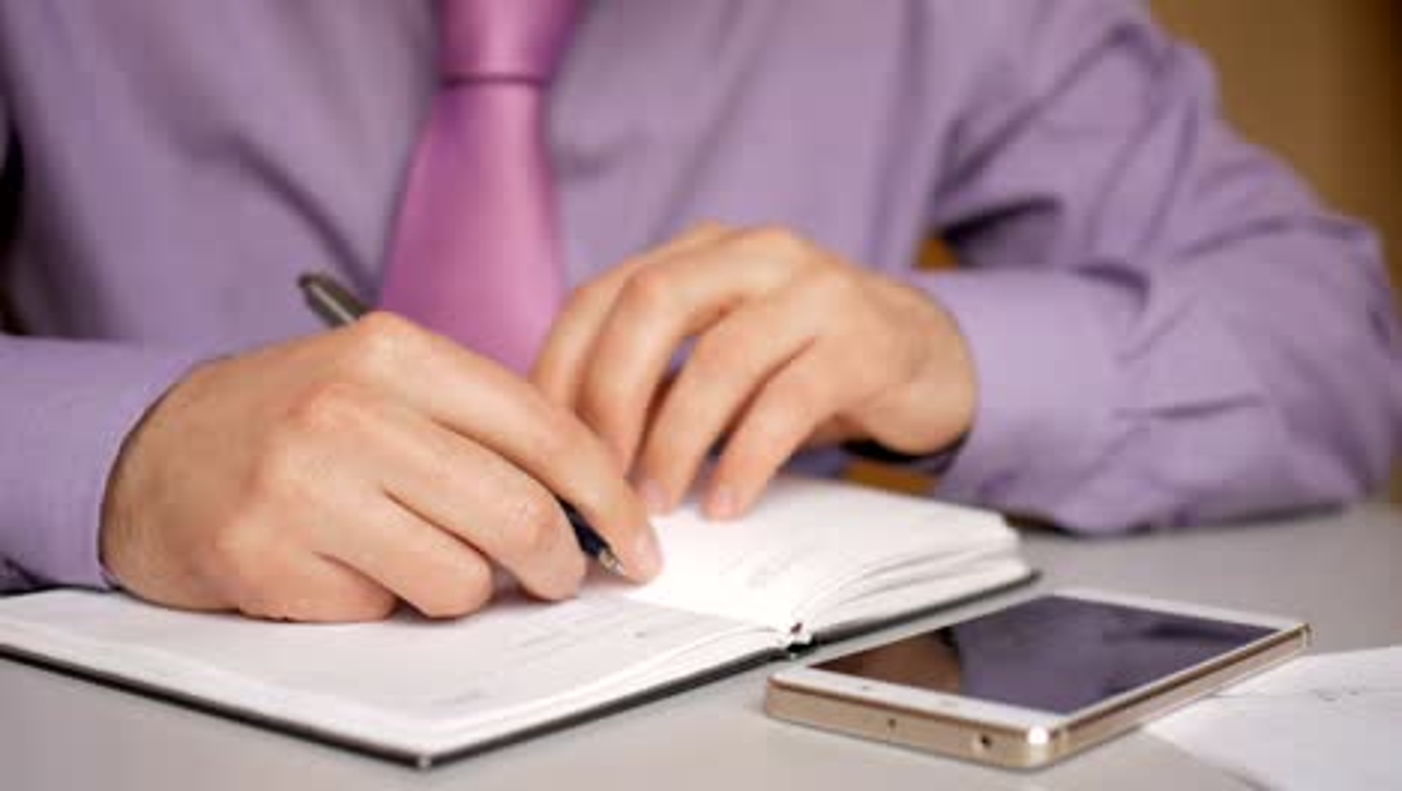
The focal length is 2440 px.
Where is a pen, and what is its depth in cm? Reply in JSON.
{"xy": [351, 310], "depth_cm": 66.7}
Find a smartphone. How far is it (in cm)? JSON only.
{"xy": [1035, 675], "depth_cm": 50.5}
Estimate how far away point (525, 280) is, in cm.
73.5
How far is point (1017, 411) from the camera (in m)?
0.74
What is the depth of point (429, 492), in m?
0.54
